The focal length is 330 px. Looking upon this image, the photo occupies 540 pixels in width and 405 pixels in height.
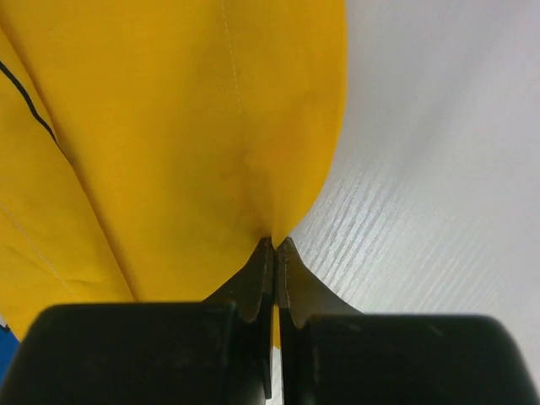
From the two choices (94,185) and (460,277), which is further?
(460,277)

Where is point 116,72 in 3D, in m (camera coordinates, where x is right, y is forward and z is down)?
(-0.058, 0.119, -0.048)

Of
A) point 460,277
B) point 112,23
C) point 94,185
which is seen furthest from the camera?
point 460,277

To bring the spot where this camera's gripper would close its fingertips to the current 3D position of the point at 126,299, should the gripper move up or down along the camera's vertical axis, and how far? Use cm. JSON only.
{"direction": "down", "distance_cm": 2.6}

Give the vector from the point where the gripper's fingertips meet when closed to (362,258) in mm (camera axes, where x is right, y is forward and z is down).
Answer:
(40, 5, 7)

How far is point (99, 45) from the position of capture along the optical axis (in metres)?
0.116

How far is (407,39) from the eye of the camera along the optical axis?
12.3cm

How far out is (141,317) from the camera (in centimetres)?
3.3

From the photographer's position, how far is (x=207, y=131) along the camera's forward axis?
0.423 feet

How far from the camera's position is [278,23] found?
4.49 inches

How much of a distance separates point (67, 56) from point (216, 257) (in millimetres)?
96

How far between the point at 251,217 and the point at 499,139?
11.1 cm

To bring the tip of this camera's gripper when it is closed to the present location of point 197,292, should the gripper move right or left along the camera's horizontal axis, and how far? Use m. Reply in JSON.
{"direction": "left", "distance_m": 0.037}

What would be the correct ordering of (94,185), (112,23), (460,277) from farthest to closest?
(460,277), (94,185), (112,23)

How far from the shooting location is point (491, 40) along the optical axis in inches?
4.91

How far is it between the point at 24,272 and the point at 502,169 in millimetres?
217

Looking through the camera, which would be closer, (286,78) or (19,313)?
(286,78)

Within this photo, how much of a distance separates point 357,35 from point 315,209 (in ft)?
0.231

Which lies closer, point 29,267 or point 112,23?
point 112,23

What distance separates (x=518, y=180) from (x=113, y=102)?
0.173 meters

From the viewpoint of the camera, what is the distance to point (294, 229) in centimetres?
14.7

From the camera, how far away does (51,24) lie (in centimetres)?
11.2

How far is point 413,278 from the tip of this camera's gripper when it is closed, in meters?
0.070

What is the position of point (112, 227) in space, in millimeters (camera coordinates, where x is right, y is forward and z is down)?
(-70, 142, 11)

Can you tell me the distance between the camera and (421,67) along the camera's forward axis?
126 millimetres

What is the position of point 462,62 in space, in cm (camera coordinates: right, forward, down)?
(7.3, 12.7, -5.4)

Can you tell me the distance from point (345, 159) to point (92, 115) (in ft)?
0.331
